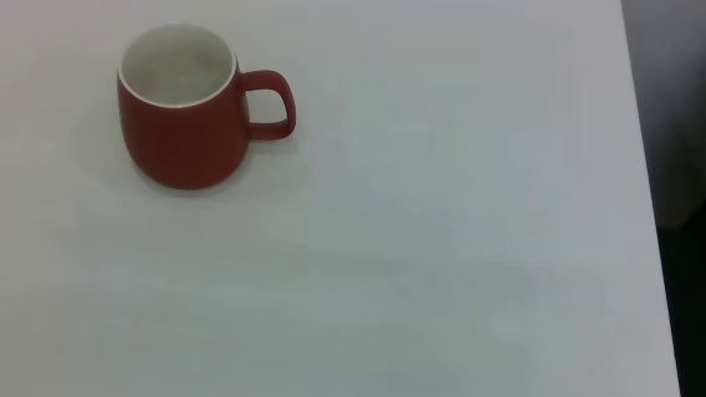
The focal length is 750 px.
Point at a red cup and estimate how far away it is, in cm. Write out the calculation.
Pixel: (185, 111)
Edges: (148, 31), (239, 163)
Size in pixels = sqrt((239 - 148)^2 + (163 - 31)^2) = 160 px
Real size ≈ 11.1 cm
Distance = focal length * real size / size in pixels = 750 * 11.1 / 160 = 52.0 cm
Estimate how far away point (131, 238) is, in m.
0.555
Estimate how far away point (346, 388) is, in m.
0.505
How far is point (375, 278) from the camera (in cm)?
54.7
